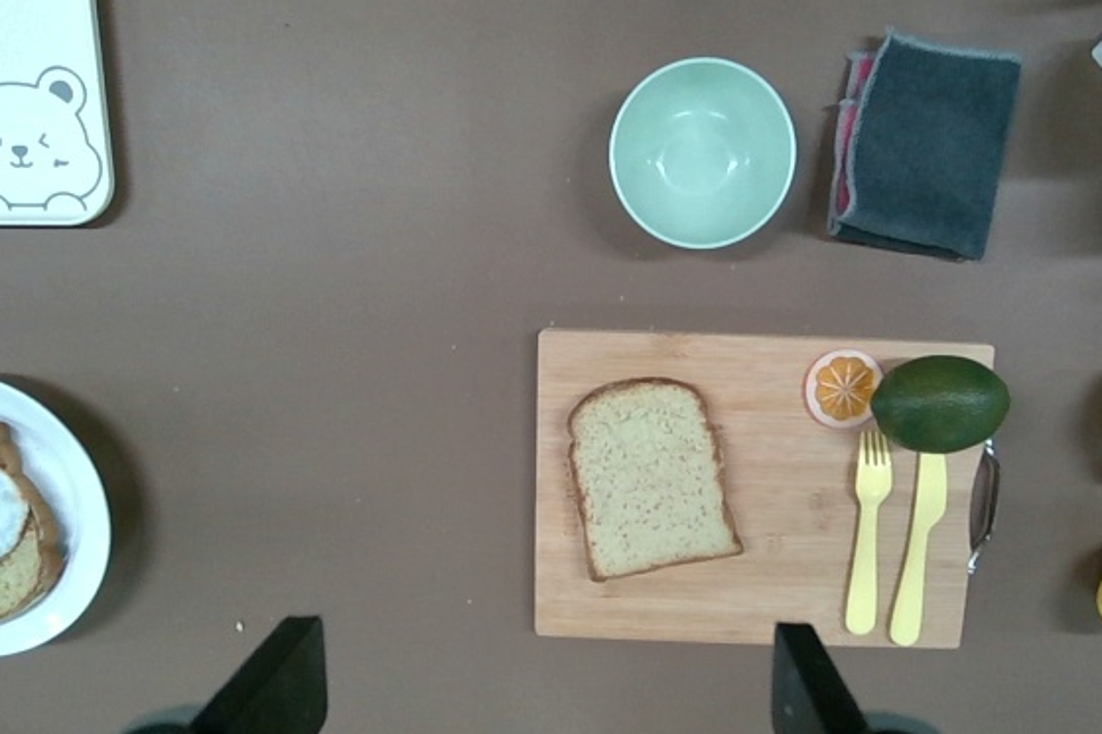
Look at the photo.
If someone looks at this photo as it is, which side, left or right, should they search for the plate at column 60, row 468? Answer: Left
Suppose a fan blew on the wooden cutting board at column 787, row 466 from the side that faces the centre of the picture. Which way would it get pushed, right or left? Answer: Right
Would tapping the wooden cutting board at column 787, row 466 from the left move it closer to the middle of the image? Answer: No
